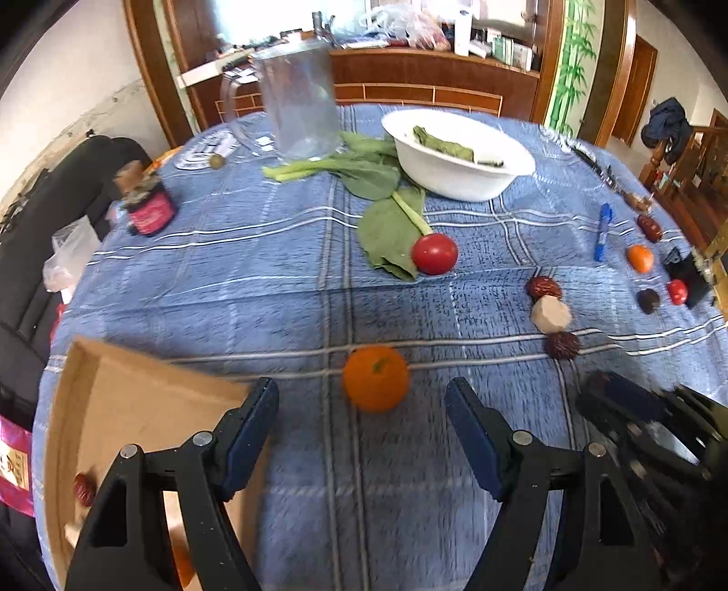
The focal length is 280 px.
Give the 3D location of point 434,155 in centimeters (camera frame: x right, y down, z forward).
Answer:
(5.4, -11.4, 18.4)

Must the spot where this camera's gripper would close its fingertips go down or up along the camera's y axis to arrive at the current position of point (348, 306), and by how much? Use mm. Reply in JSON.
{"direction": "up", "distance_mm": 35}

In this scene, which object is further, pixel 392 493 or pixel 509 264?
pixel 509 264

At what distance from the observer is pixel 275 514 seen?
0.12 metres

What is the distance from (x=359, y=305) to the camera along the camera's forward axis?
0.611 feet

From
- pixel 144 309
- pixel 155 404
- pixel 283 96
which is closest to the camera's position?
pixel 155 404

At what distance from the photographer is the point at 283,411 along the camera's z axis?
15.2 cm

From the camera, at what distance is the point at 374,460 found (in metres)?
0.14

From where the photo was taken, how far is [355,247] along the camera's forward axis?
0.21 m

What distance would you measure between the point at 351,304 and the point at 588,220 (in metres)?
0.28

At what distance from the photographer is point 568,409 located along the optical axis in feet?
0.45

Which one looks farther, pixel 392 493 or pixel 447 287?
pixel 447 287

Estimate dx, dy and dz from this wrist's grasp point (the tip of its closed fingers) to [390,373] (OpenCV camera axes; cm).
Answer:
(1.4, -0.1, 0.5)

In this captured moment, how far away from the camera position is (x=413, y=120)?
249 mm

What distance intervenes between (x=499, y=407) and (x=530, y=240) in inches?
5.99

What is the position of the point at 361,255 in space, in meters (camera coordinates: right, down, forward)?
(-0.001, -0.038, 0.207)

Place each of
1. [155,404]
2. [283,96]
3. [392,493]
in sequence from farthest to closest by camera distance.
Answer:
[283,96], [155,404], [392,493]

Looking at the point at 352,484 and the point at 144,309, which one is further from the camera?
the point at 144,309

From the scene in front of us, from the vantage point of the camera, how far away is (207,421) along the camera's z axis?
14.6 centimetres

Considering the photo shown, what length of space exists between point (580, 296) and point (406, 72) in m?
0.73

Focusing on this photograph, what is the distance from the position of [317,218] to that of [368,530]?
0.755 feet

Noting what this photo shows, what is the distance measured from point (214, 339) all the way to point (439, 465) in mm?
167

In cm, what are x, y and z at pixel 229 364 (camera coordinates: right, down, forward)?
(-8.9, 3.9, 16.9)

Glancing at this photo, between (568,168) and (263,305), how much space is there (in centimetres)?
42.8

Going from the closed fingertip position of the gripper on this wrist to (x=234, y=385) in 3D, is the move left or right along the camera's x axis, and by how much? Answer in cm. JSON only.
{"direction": "left", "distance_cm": 6.1}

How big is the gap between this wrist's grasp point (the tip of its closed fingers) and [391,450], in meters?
0.05

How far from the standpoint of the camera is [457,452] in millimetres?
134
